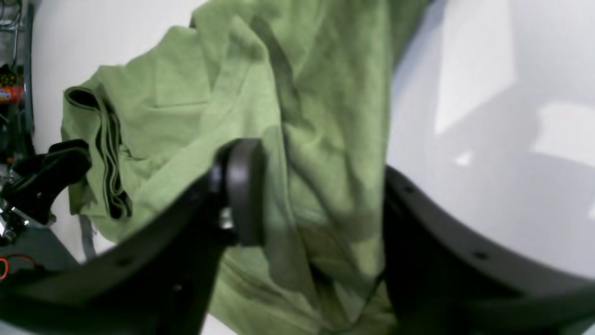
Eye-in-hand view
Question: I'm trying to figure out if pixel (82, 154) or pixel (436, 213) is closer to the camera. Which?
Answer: pixel (436, 213)

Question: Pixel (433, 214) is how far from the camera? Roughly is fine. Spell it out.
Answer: three inches

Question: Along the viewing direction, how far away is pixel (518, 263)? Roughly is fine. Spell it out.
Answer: two inches

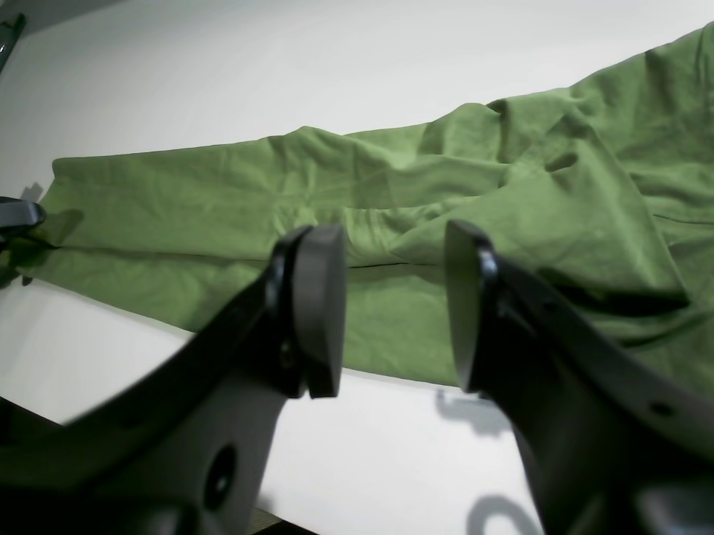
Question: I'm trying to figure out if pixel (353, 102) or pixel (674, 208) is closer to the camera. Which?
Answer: pixel (674, 208)

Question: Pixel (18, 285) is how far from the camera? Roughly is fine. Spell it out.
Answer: eighteen inches

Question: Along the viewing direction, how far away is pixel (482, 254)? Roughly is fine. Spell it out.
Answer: three inches

